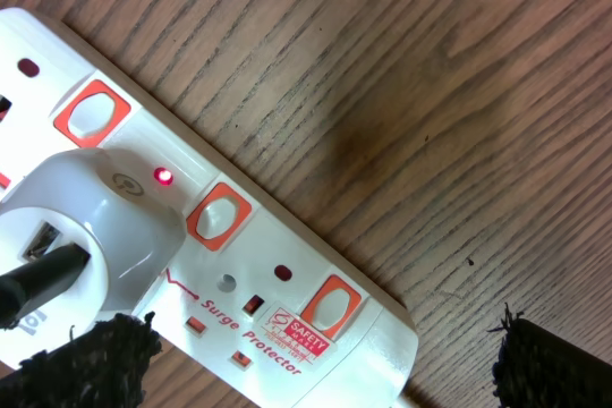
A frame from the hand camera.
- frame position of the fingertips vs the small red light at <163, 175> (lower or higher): Lower
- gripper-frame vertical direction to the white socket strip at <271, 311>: Down
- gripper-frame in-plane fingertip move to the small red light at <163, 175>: Left by 5.8 cm, up by 2.6 cm
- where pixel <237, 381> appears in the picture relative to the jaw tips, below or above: Below
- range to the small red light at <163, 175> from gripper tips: 8.1 cm
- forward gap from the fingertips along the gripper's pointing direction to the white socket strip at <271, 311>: 3.8 cm
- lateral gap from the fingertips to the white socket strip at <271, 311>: Left by 2.1 cm
